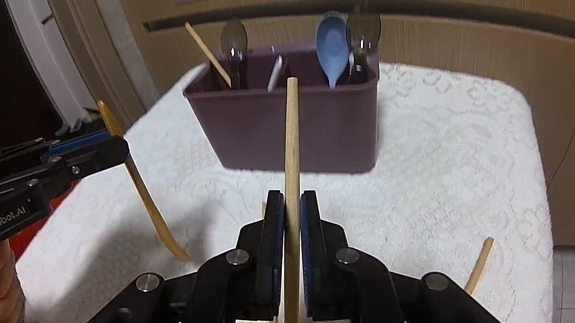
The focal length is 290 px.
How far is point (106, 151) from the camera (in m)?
0.15
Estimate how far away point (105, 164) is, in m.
0.15
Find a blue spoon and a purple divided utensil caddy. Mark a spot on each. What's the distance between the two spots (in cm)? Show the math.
Blue spoon: at (333, 50), depth ≈ 28.4 cm
Purple divided utensil caddy: at (244, 123), depth ≈ 28.0 cm
Difference in the image plane ≈ 11.4 cm
Depth difference = 28.4 − 28.0 = 0.4 cm
Straight-line distance = √(difference in the image plane² + depth difference²) = √(11.4² + 0.4²) = 11.4 cm
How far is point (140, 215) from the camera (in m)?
0.30
